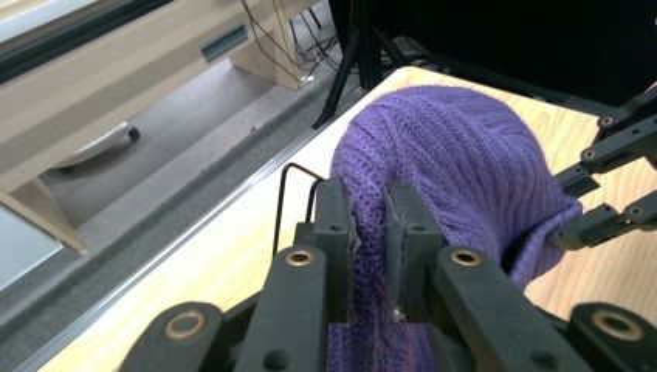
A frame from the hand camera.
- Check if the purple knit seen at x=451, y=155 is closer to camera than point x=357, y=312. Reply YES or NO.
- NO.
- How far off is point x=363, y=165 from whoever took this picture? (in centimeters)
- Around 11.0 cm.
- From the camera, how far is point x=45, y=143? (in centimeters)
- Around 103.3 cm.
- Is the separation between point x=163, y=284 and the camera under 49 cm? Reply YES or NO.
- YES.
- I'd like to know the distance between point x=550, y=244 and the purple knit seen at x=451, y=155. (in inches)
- Around 4.9 in.
